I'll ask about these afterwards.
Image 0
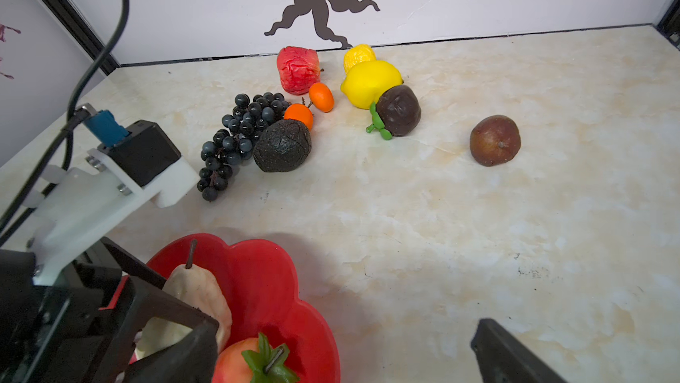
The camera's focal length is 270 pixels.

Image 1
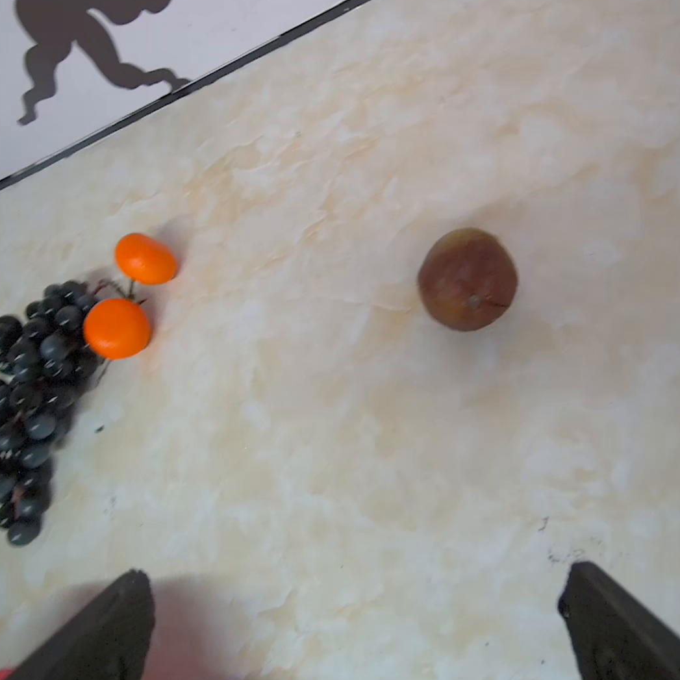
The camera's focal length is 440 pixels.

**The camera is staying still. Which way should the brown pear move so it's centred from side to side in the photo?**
Left.

